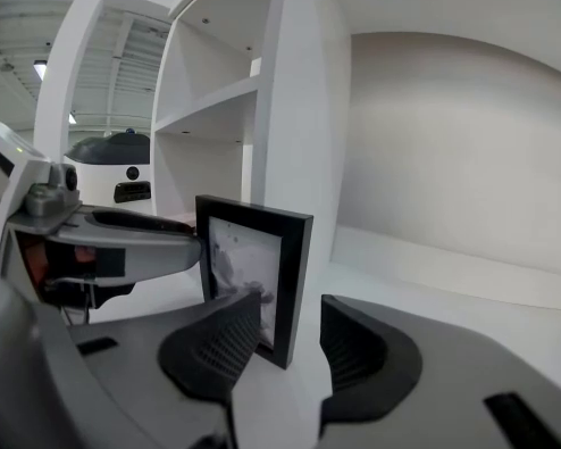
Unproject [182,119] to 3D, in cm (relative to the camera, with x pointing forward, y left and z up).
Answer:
(18.9, 13.3, 13.7)

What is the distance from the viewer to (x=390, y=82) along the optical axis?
248 millimetres

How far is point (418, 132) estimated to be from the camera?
0.247 meters

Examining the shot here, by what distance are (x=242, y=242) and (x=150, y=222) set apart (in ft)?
0.300

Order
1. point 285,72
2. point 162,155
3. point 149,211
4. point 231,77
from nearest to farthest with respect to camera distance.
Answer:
point 285,72, point 162,155, point 231,77, point 149,211

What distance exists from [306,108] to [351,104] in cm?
26.5

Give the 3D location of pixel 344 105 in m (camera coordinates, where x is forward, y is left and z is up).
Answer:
(0.240, -0.107, 0.202)

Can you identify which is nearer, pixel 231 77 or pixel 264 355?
pixel 264 355

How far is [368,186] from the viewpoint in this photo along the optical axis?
33.2 cm

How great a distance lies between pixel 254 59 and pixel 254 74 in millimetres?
41

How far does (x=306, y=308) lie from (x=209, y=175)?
0.326 m

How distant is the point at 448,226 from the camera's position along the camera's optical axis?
249 millimetres

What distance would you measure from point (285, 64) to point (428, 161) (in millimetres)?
318

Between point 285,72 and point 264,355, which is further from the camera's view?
point 264,355

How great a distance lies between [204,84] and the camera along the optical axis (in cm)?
27.9

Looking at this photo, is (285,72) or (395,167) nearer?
(285,72)

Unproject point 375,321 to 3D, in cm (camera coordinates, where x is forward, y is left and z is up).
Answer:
(5.9, -3.8, -4.0)

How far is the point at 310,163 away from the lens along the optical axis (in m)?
0.176

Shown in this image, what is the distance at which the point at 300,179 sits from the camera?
166 millimetres

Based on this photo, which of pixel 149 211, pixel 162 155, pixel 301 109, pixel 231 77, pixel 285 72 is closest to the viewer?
pixel 285 72

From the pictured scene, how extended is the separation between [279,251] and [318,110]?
0.159m

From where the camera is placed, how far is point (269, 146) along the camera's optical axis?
0.117 m

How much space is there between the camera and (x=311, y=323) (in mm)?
199
